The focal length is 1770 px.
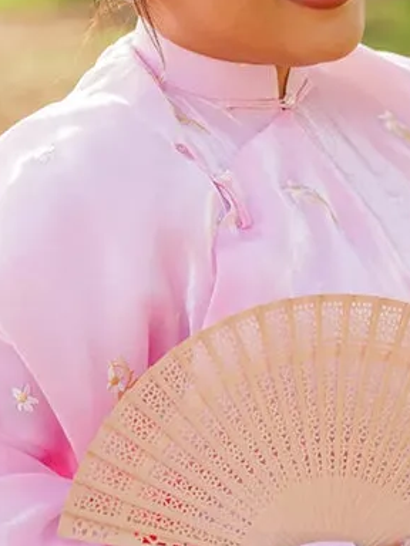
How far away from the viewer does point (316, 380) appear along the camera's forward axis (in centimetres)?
201

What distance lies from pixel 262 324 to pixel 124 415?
0.18 metres

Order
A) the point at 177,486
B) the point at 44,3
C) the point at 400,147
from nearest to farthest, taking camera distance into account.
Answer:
the point at 177,486 < the point at 400,147 < the point at 44,3

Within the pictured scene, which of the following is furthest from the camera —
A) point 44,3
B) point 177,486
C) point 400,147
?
point 44,3

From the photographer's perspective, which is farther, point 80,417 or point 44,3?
point 44,3

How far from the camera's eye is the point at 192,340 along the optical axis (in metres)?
1.96

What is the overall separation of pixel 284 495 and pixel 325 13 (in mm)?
601

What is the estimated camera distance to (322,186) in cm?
224

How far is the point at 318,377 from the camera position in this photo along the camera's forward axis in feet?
6.59

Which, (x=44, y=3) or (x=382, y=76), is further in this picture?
(x=44, y=3)

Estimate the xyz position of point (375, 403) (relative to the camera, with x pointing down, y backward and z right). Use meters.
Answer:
(0.15, -2.01, 0.19)

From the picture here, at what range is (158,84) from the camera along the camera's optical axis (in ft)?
7.40

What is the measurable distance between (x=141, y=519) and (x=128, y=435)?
97mm

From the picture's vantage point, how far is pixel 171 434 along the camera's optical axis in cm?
196

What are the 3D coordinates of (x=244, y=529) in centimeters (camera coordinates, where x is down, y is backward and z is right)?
(29, -198, 4)

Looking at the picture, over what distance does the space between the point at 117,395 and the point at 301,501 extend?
0.24m

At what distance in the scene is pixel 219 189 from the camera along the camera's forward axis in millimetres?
2131

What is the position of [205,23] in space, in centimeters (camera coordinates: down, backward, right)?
(-31, -219, 0)

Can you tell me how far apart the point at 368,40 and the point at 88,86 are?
31.7 ft

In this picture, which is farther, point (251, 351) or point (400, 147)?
point (400, 147)

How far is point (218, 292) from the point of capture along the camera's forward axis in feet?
6.79

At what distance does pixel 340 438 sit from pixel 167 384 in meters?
0.21

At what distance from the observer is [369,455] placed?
199cm
